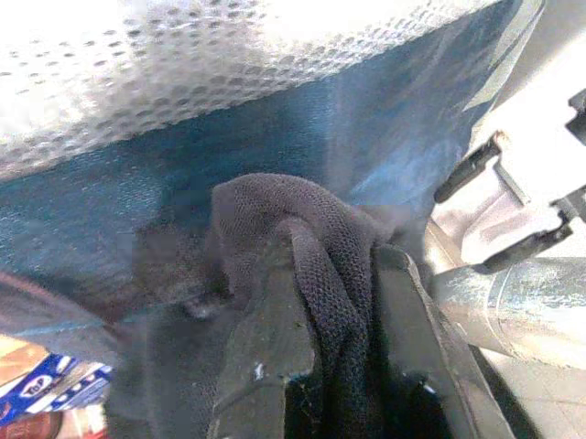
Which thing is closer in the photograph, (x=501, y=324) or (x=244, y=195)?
(x=244, y=195)

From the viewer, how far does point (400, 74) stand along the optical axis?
10.34 inches

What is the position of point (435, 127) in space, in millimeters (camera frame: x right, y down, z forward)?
(147, -95, 392)

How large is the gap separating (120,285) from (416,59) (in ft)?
0.829

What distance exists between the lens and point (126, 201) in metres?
0.194

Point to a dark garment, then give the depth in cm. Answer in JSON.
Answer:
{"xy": [302, 238], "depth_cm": 7.9}

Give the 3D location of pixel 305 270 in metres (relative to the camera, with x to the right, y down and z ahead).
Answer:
(0.002, 0.010, 0.071)

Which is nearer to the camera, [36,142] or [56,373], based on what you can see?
[36,142]

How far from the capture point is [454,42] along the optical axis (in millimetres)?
278

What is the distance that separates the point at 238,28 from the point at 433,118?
0.280 meters

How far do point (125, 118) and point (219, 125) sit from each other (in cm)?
4.7

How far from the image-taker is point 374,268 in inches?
2.99

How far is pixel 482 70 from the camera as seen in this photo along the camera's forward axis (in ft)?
1.187

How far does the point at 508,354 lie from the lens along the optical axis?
36.1 centimetres

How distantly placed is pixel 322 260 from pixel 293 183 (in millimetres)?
33

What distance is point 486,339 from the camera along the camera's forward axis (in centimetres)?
36.8

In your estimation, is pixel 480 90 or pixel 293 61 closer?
pixel 293 61

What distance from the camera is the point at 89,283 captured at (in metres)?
0.236
